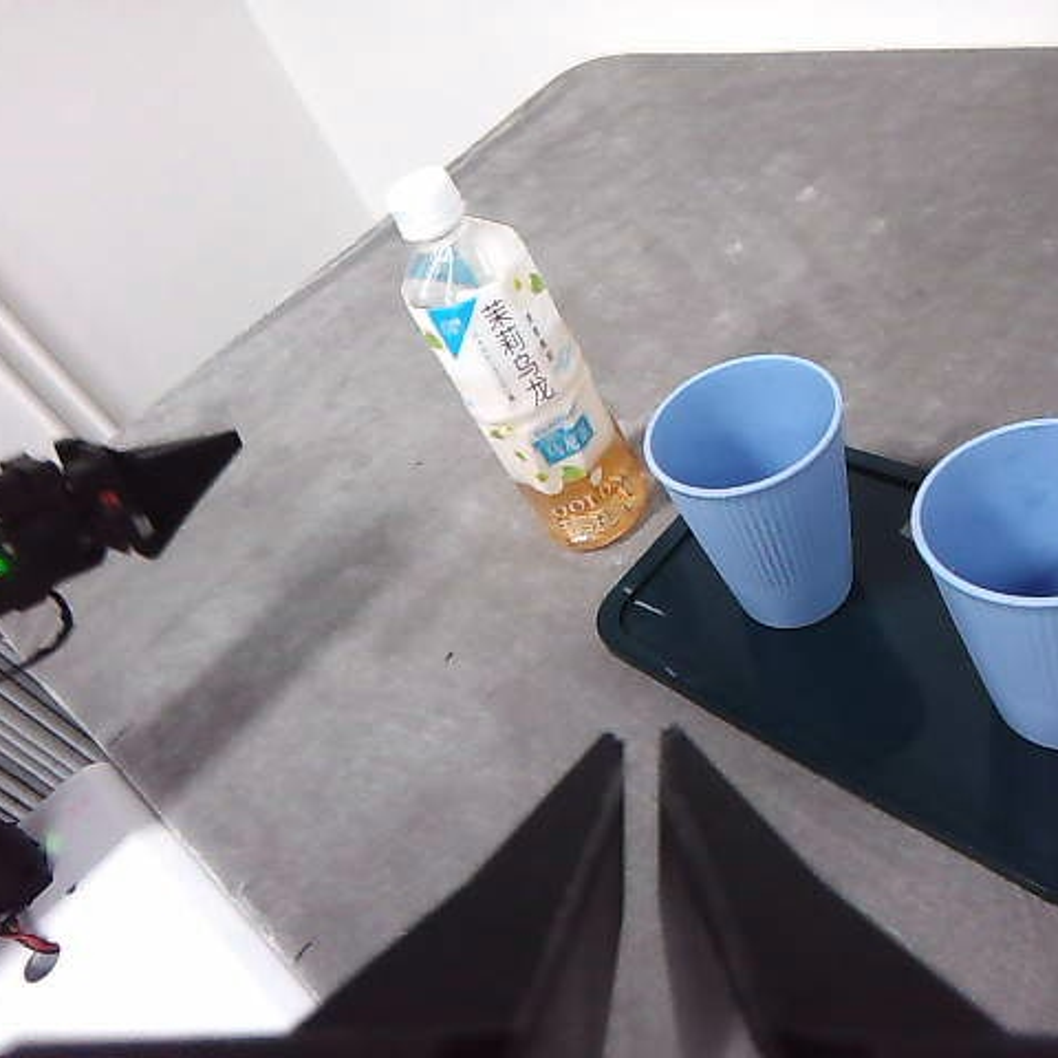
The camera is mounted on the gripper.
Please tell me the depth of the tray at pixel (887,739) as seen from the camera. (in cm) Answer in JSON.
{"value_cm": 40.2}
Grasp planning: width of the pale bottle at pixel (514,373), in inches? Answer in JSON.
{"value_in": 2.3}
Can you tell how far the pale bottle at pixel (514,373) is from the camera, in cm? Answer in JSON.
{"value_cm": 44.5}
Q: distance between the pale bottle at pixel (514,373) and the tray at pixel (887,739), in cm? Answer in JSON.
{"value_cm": 22.4}
